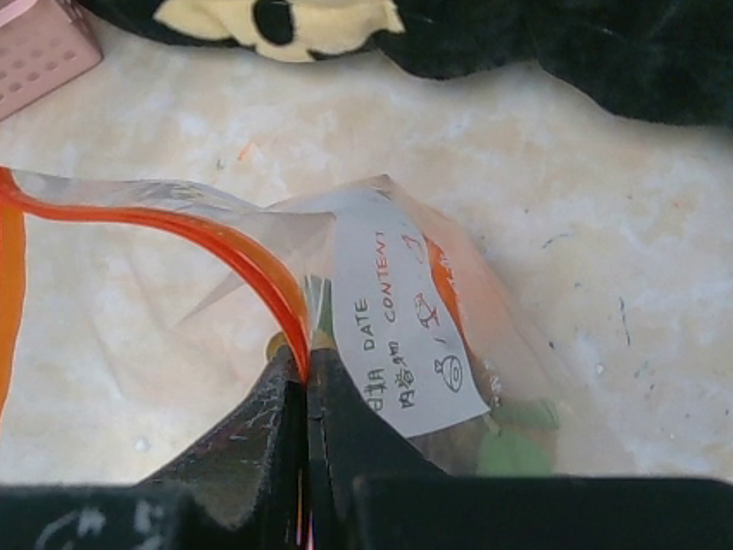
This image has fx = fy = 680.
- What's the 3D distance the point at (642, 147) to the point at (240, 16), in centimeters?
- A straight line from the point at (642, 147) to the point at (240, 16) would be 24.0 centimeters long.
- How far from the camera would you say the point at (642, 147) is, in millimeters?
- The camera is separated from the point at (642, 147) by 379 millimeters.
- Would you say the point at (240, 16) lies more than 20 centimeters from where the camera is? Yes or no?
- Yes
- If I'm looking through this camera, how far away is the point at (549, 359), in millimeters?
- The camera is separated from the point at (549, 359) by 356 millimeters.
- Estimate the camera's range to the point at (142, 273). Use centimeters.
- The z-distance from the camera to the point at (142, 273) is 41.1 centimeters.
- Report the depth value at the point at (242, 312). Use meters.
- The point at (242, 312) is at a depth of 0.393 meters.
